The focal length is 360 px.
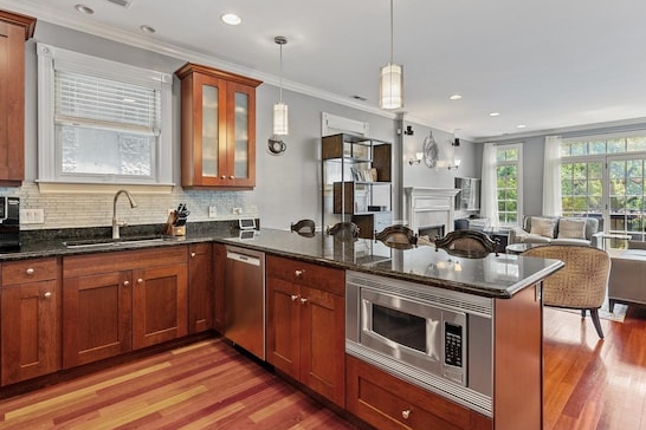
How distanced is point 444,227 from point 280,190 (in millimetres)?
4262

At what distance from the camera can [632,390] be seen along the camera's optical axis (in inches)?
94.7

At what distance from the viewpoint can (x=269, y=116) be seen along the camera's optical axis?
14.0ft

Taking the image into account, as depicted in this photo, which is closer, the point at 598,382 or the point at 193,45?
the point at 598,382

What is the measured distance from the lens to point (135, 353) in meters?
2.82

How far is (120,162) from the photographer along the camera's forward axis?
3.18 meters

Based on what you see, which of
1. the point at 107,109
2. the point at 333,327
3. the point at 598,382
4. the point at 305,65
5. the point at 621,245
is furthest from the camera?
the point at 621,245

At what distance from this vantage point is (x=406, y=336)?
5.56ft

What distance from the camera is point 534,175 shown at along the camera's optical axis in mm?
7896

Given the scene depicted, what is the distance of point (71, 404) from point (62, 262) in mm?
879

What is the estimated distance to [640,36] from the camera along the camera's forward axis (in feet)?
10.4

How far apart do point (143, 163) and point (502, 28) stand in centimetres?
340

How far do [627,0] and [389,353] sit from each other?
3.04 m

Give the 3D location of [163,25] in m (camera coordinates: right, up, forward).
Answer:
(-1.34, 1.60, 2.97)

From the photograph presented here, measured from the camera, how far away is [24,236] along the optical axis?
2.71 meters

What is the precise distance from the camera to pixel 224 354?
2936 mm

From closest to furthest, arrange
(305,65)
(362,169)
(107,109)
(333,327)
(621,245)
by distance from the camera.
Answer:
(333,327), (107,109), (305,65), (362,169), (621,245)

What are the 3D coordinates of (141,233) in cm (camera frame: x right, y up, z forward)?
(-165, -16, 328)

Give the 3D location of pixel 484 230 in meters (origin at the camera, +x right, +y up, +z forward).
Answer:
(3.46, -0.33, 7.75)

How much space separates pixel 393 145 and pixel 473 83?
5.71ft

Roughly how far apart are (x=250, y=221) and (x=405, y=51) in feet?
7.88

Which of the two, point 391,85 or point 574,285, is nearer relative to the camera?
point 391,85

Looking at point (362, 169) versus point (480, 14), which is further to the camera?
point (362, 169)
